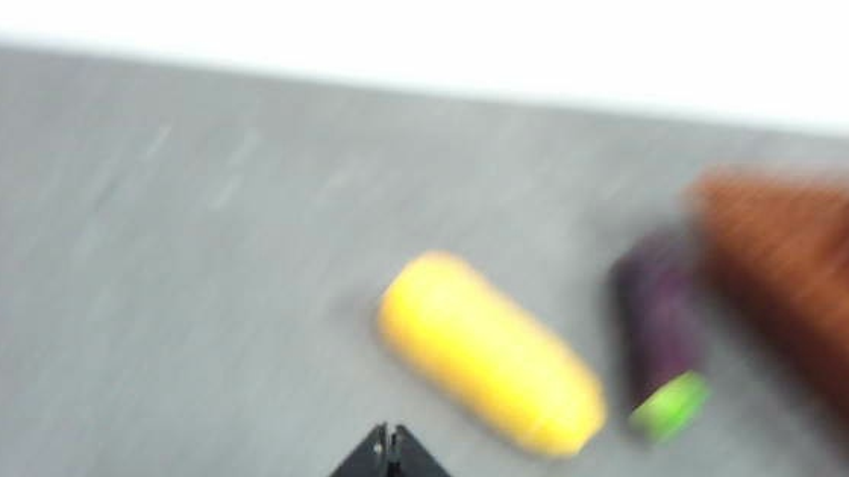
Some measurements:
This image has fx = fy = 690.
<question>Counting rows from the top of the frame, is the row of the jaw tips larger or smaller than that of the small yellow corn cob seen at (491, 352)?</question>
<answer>Larger</answer>
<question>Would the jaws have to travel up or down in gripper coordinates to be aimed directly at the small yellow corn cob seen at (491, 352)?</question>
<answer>Down</answer>
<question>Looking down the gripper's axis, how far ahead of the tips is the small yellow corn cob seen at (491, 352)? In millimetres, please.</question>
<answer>Approximately 198 millimeters</answer>
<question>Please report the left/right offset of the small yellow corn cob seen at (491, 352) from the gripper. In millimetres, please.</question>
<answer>Right: 51 millimeters</answer>
